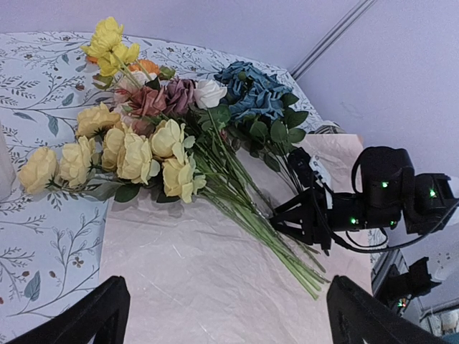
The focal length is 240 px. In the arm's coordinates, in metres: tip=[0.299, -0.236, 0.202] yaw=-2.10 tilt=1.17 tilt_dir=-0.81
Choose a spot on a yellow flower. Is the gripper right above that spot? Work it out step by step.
Yellow flower: at (40, 168)
Where the gripper would land: (132, 306)
Offset right in the image: about -0.135 m
Offset up in the image: about 0.111 m
Image right, in the arm's axes = (cos(yaw), sin(yaw)) = (cos(-2.10), sin(-2.10)) = (-0.505, -0.863)
Image up, in the arm's axes = (-sin(yaw), cos(yaw)) = (0.863, -0.505)
Move = offset right * image right + offset up * image up = -0.135 * (-0.505, -0.863) + 0.111 * (0.863, -0.505) = (0.164, 0.060) m
Target = tip + move = (0.299, -0.236) + (0.164, 0.060) = (0.463, -0.176) m
Length of the move = sqrt(0.164^2 + 0.060^2) = 0.175 m
Lined up (within 0.02 m)? 0.175 >= 0.02, so no
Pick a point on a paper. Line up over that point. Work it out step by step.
Paper: at (206, 284)
Where the gripper would land: (132, 306)
Offset right in the image: about 0.088 m
Offset up in the image: about 0.038 m
Image right, in the arm's axes = (cos(yaw), sin(yaw)) = (cos(-2.10), sin(-2.10)) = (-0.505, -0.863)
Image up, in the arm's axes = (-sin(yaw), cos(yaw)) = (0.863, -0.505)
Move = offset right * image right + offset up * image up = 0.088 * (-0.505, -0.863) + 0.038 * (0.863, -0.505) = (-0.012, -0.095) m
Target = tip + move = (0.299, -0.236) + (-0.012, -0.095) = (0.287, -0.331) m
Length of the move = sqrt((-0.012)^2 + (-0.095)^2) = 0.096 m
Lined up before moving (within 0.02 m)? 0.096 >= 0.02, so no
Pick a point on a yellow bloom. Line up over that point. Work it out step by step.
Yellow bloom: at (77, 154)
Where the gripper would land: (132, 306)
Offset right in the image: about -0.102 m
Offset up in the image: about 0.139 m
Image right, in the arm's axes = (cos(yaw), sin(yaw)) = (cos(-2.10), sin(-2.10)) = (-0.505, -0.863)
Image up, in the arm's axes = (-sin(yaw), cos(yaw)) = (0.863, -0.505)
Move = offset right * image right + offset up * image up = -0.102 * (-0.505, -0.863) + 0.139 * (0.863, -0.505) = (0.171, 0.018) m
Target = tip + move = (0.299, -0.236) + (0.171, 0.018) = (0.470, -0.218) m
Length of the move = sqrt(0.171^2 + 0.018^2) = 0.172 m
Lined up before moving (within 0.02 m)? 0.172 >= 0.02, so no
